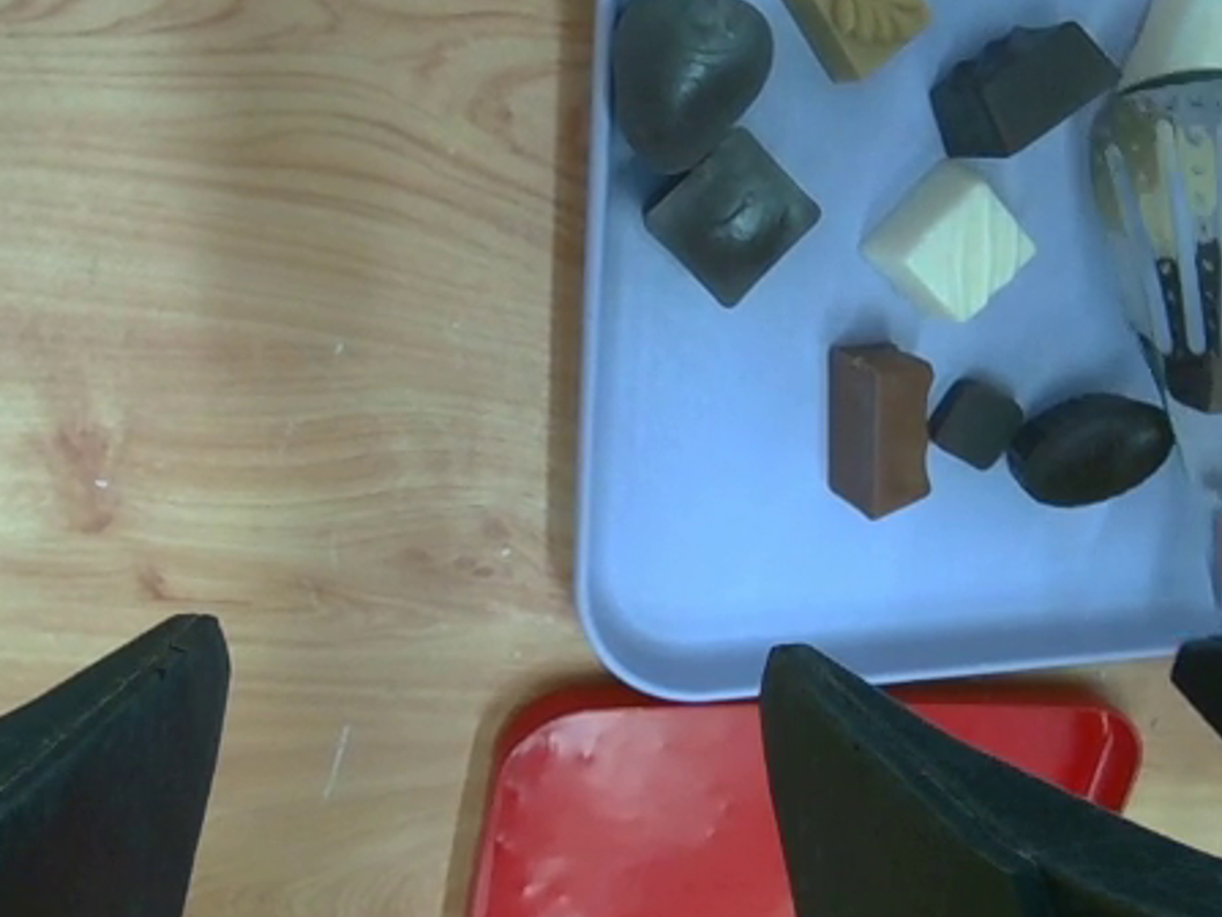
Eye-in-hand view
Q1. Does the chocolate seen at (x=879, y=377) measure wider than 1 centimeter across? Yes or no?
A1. yes

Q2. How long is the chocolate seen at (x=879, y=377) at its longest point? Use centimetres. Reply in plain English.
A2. The object referred to as the chocolate seen at (x=879, y=377) is roughly 3.8 centimeters long.

